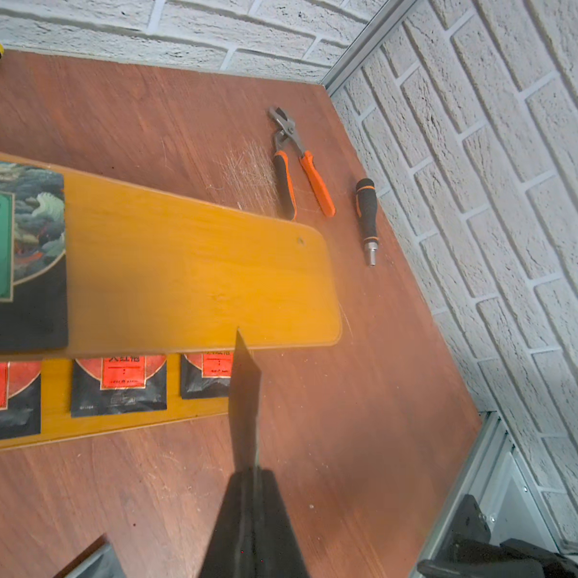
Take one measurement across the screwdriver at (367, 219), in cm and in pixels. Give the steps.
Physical size ≈ 15.1 cm
Endpoints: (364, 178), (372, 266)
Size in the image = √((372 − 364)² + (266 − 178)²) = 88 px
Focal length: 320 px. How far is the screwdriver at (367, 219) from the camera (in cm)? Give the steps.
Depth = focal length × physical size ÷ size in the image = 320 × 15.1 ÷ 88 = 54.9 cm
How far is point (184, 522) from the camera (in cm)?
29.5
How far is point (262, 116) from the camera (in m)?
0.522
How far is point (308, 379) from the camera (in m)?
0.422
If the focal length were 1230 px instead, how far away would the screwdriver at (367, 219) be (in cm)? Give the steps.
Depth = focal length × physical size ÷ size in the image = 1230 × 15.1 ÷ 88 = 211.1 cm
